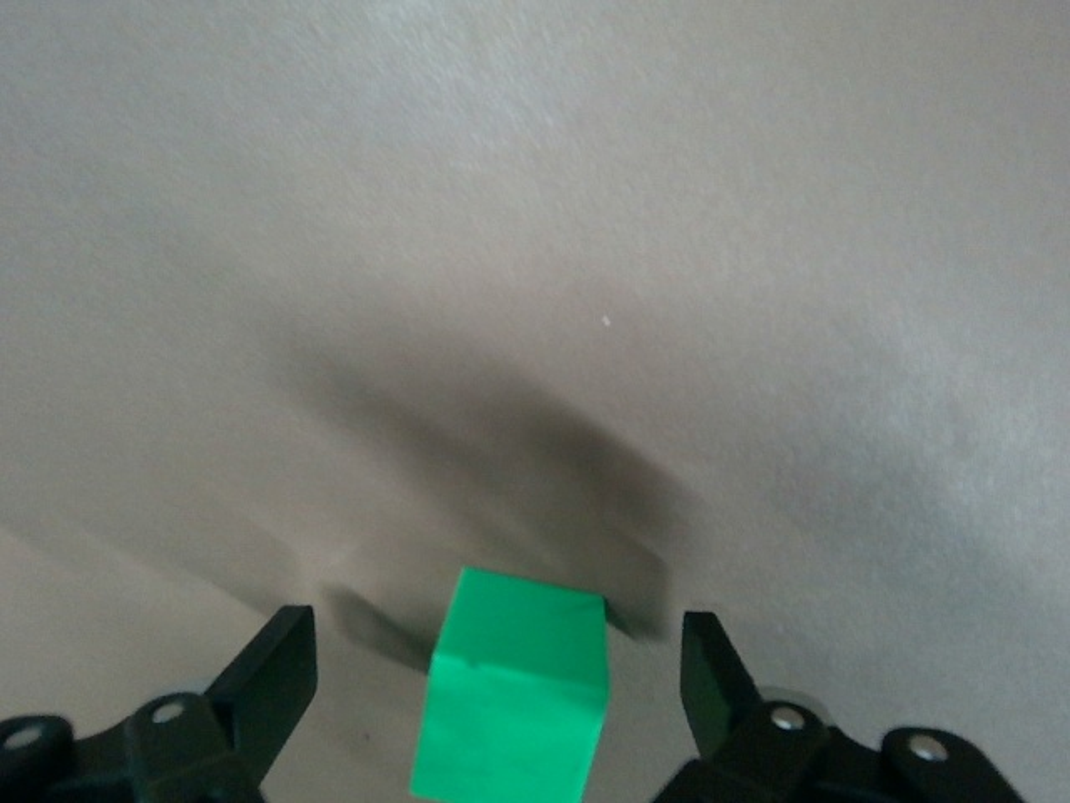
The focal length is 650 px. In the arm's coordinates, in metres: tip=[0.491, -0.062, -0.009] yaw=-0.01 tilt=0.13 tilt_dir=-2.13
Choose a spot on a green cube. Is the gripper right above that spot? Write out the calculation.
Green cube: at (519, 690)
Where the gripper would land: (499, 653)
Gap right in the picture: about 0.011 m
Gap up in the picture: about 0.022 m (measured parallel to the ground, though from here the point appears below the landing spot)
Picture right, in the arm's axes = (cos(yaw), sin(yaw)) = (cos(-0.01), sin(-0.01)) = (1.000, -0.010)
Picture up, in the arm's axes = (-sin(yaw), cos(yaw)) = (0.010, 1.000)
Move = gap right * picture right + gap up * picture up = 0.011 * (1.000, -0.010) + 0.022 * (0.010, 1.000) = (0.011, 0.022) m
New position = tip + move = (0.491, -0.062) + (0.011, 0.022) = (0.502, -0.040) m
Length of the move = sqrt(0.011^2 + 0.022^2) = 0.025 m
Lined up (within 0.02 m)? 0.025 >= 0.02, so no
